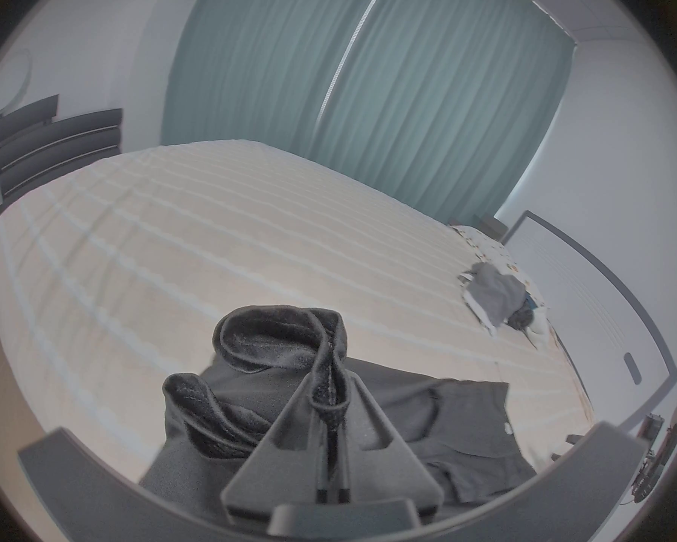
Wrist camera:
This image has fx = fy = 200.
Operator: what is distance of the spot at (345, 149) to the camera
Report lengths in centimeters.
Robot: 136.1
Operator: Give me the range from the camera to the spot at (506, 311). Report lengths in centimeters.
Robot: 41.3
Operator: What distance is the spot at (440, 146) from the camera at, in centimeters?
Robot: 123.5
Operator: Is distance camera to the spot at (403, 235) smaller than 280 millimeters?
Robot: Nope.
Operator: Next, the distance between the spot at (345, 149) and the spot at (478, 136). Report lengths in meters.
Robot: 1.045
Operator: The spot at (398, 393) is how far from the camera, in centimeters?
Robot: 19.6
